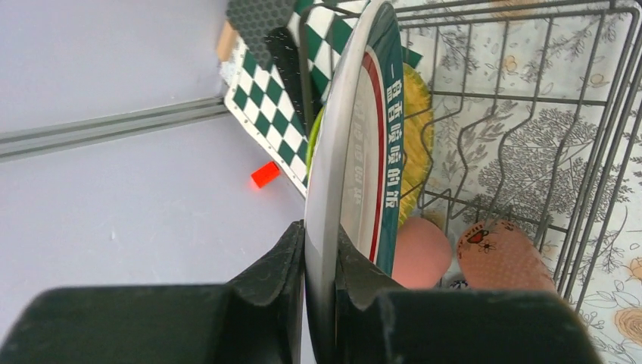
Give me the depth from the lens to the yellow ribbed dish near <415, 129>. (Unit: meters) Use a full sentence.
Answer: The distance between the lens and the yellow ribbed dish near <415, 129> is 0.327 m.
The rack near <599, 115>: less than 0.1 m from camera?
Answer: No.
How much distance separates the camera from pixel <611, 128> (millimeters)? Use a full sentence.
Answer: The depth of pixel <611, 128> is 252 mm.
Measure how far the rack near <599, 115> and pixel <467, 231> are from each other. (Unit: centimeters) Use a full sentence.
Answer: From the rack near <599, 115> to pixel <467, 231> it is 14.0 cm.
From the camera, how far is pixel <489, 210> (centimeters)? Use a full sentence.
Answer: The distance between the lens and pixel <489, 210> is 34.0 cm.
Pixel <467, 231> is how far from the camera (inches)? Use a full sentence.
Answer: From where the picture was taken, pixel <467, 231> is about 12.3 in away.
